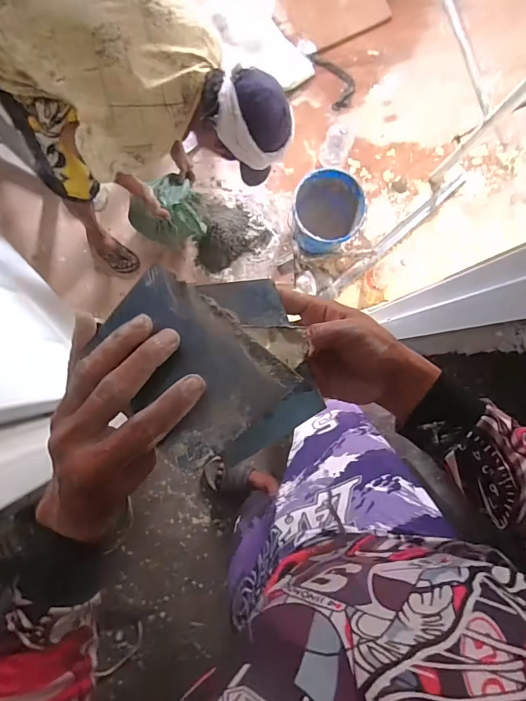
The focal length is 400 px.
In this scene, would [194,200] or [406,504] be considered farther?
[194,200]

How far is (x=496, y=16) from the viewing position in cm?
179.8

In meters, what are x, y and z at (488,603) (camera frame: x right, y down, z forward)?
(0.123, 0.138, 0.219)

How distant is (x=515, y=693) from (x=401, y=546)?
153mm

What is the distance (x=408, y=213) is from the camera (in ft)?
5.400

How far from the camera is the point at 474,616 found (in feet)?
0.714

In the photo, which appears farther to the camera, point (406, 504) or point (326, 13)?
point (326, 13)

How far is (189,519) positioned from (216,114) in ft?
3.689

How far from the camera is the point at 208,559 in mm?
1260

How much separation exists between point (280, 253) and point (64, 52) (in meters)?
0.967

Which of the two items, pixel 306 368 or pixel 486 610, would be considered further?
pixel 306 368

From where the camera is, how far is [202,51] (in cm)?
84.7

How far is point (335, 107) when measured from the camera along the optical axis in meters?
1.693

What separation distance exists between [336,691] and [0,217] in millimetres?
1857

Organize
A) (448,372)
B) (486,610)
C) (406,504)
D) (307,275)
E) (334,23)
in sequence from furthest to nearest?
1. (334,23)
2. (307,275)
3. (448,372)
4. (406,504)
5. (486,610)

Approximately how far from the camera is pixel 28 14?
0.761 metres

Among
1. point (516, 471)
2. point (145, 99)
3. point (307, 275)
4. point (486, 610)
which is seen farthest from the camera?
point (307, 275)

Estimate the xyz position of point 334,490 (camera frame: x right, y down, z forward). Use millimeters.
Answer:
(102, 202, 580)

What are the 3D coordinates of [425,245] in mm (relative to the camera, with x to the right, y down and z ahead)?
(636, -413, 1578)

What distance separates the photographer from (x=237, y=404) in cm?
27.1

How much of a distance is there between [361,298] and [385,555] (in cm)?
138.6

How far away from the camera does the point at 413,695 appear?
0.193 meters

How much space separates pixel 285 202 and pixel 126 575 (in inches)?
57.75
